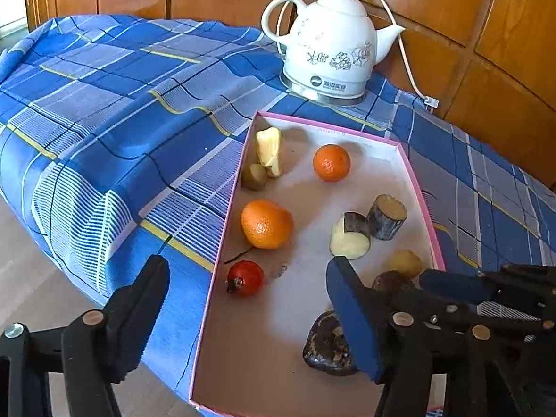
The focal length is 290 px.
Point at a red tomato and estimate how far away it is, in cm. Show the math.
Pixel: (245, 278)
Endpoints: (226, 277), (264, 279)
Size in pixels = sqrt((264 - 226)^2 + (279 - 277)^2) = 38 px
Actual size ≈ 2.6 cm
Depth = focal length * actual size / size in pixels = 290 * 2.6 / 38 = 19.8 cm
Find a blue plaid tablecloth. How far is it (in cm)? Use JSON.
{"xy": [117, 99], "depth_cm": 38.2}
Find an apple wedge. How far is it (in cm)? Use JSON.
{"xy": [269, 146], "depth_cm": 28.1}
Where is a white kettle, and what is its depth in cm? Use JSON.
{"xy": [331, 47], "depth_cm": 37.8}
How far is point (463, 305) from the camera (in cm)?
12.0
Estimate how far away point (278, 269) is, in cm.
21.8
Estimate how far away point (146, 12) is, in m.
0.749
